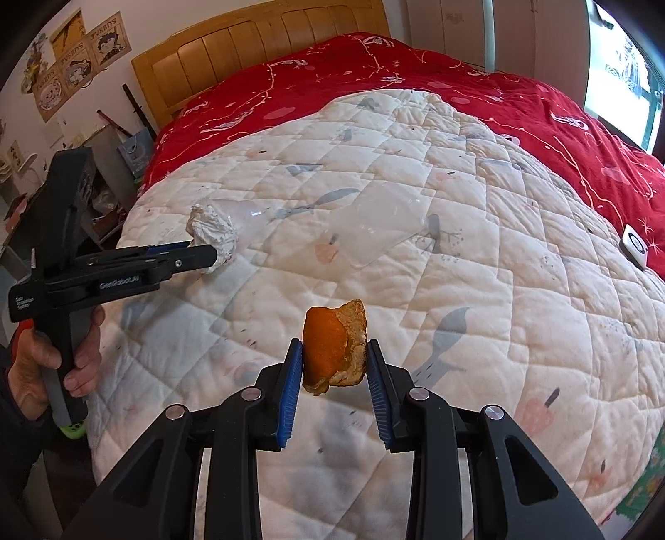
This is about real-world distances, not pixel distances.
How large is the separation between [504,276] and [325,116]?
0.439 m

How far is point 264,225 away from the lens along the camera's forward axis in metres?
0.269

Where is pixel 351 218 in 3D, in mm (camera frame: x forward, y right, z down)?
(250, 19, -64)

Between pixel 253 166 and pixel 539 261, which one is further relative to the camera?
pixel 253 166

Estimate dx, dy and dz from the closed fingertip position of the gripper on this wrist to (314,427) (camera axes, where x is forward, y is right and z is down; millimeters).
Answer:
(9, -12, 52)

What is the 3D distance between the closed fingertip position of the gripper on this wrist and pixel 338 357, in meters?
0.024

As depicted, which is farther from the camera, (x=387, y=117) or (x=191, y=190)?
(x=387, y=117)

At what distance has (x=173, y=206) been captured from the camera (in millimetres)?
331

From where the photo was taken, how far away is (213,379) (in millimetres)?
168

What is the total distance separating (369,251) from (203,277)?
0.540 ft

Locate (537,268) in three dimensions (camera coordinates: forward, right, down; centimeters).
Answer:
(17.7, 18.6, -1.3)

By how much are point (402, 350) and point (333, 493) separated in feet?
0.330

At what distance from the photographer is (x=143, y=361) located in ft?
0.581

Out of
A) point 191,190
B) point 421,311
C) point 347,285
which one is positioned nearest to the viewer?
point 421,311

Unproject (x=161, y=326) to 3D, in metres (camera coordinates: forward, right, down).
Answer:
(0.199, -0.160, 0.041)

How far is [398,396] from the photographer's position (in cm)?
7.5

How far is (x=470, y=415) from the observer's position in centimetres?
6.6

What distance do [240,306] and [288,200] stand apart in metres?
0.144

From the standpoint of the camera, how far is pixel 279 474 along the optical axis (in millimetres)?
122

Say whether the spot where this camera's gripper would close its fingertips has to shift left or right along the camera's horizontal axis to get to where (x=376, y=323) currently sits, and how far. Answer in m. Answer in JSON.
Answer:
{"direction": "right", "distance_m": 0.030}

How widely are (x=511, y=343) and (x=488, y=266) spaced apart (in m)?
0.077

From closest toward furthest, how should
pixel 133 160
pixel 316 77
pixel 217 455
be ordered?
pixel 217 455, pixel 316 77, pixel 133 160

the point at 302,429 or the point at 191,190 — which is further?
the point at 191,190

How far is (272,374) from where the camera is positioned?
0.089 m

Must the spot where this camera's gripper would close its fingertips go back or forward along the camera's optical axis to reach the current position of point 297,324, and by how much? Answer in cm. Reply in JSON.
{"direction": "forward", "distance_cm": 6.4}

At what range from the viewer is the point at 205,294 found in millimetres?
223

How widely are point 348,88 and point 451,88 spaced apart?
347 mm
